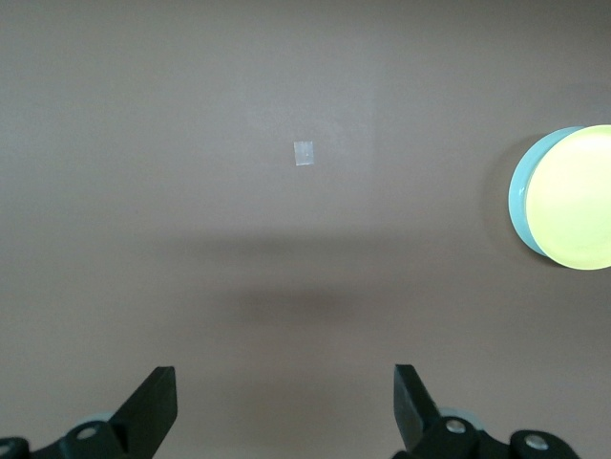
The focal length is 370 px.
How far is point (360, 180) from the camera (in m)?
0.49
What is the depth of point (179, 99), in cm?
47.4
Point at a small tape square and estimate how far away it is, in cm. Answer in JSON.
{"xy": [304, 148], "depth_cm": 48.6}
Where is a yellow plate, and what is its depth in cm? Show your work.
Location: (569, 186)
Edge pixels: (568, 136), (568, 266)
Apparent size = 266 − 136 = 130 px
Real size ≈ 17.1 cm
Depth = focal length × real size ÷ apparent size = 370 × 17.1 ÷ 130 = 48.7 cm
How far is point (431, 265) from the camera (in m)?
0.51
